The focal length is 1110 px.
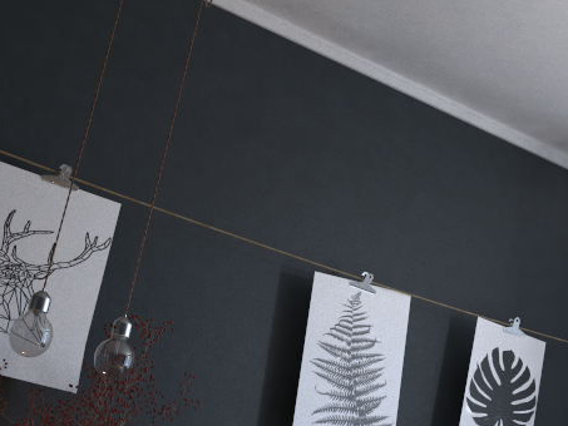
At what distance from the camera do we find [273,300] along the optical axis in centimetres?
420

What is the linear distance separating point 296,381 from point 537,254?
4.61 ft

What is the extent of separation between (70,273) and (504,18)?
1.77 metres

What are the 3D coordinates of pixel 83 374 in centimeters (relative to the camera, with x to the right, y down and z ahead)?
(-66, 53, 377)

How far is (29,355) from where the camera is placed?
2967mm

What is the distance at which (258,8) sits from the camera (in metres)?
4.30

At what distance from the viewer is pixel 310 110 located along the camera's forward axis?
4.41m

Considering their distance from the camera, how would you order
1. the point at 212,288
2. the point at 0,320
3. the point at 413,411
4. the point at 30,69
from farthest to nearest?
the point at 413,411 > the point at 212,288 > the point at 30,69 > the point at 0,320

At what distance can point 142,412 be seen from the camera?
3859 mm

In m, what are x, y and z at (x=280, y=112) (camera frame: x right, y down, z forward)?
(-0.01, -0.39, 4.33)

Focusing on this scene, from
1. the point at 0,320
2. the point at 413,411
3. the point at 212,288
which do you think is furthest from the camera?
the point at 413,411

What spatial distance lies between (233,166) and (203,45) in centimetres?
47

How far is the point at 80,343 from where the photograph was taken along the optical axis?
368 centimetres

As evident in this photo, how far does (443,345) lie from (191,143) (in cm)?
138

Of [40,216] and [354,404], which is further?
[354,404]

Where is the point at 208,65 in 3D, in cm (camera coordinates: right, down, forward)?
(-28, -55, 418)

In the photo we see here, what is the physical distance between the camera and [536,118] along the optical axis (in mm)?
4783

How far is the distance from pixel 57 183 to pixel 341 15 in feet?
4.17

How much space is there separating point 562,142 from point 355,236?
1197 mm

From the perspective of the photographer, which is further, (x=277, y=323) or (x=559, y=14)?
(x=277, y=323)

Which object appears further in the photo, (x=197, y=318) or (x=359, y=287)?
(x=359, y=287)

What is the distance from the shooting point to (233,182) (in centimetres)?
417

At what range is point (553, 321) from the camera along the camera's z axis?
4962 mm
